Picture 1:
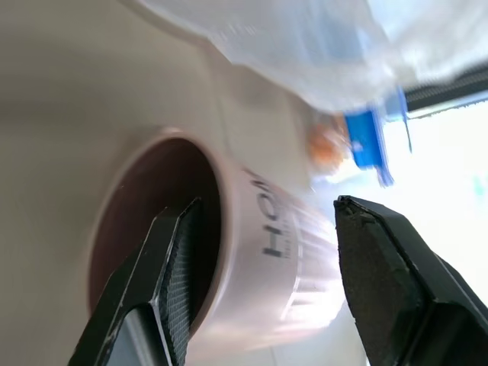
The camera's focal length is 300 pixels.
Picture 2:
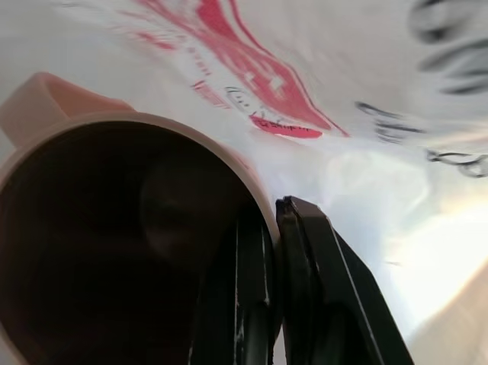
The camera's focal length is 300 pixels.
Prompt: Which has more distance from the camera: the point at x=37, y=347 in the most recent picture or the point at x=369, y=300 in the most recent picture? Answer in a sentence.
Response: I think the point at x=37, y=347 in the most recent picture.

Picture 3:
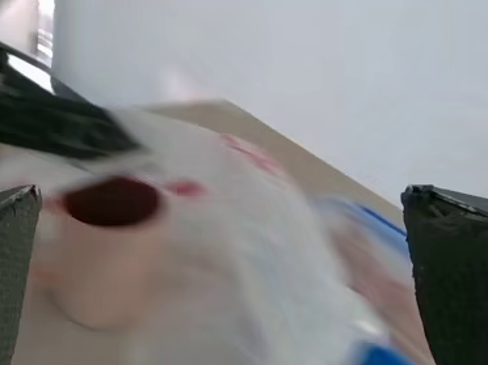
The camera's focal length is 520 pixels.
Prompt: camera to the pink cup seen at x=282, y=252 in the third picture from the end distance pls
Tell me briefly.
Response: About 105 mm.

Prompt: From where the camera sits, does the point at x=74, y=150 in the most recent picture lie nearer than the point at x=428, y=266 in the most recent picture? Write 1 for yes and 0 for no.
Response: 0

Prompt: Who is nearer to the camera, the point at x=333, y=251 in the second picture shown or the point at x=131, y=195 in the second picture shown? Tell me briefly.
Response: The point at x=333, y=251 in the second picture shown.

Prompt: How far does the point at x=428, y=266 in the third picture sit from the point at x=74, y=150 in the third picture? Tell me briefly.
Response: About 177 mm.

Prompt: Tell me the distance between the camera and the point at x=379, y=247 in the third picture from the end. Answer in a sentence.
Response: It's roughly 68 mm from the lens.

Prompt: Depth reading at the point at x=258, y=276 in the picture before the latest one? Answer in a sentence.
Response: It's roughly 63 mm from the lens.

